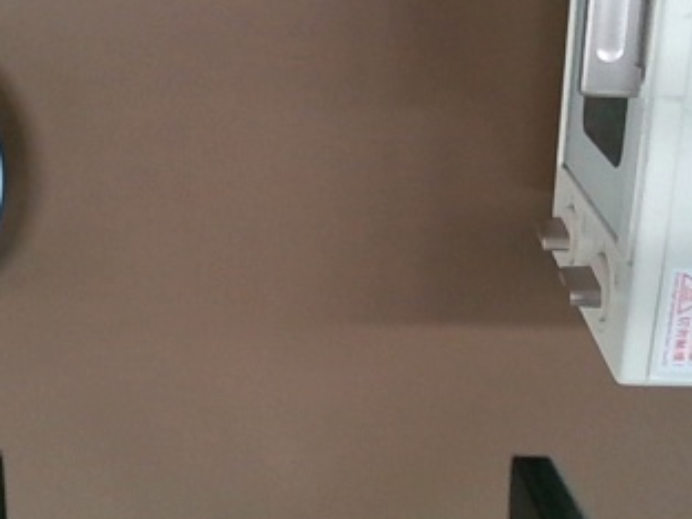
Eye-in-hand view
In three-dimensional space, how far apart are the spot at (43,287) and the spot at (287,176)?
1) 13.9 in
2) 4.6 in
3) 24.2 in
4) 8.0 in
4
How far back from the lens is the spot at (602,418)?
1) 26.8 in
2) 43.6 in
1
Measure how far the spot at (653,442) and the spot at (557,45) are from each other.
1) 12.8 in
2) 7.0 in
1
